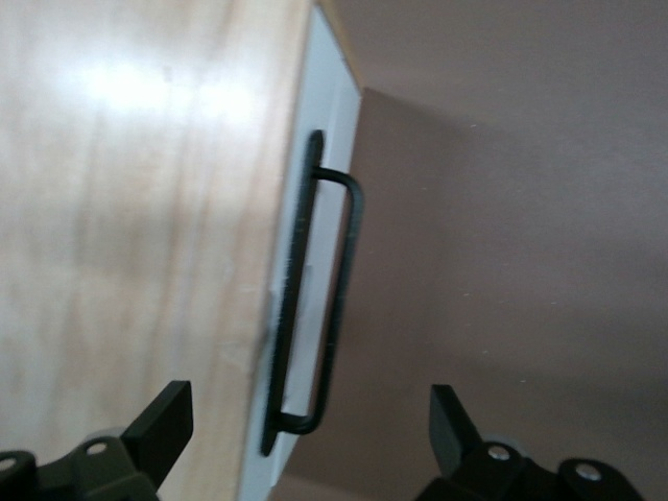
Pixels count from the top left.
EE-frame delta to the handle @ (277, 420): left: 2 centimeters, down: 3 centimeters and forward: 6 centimeters
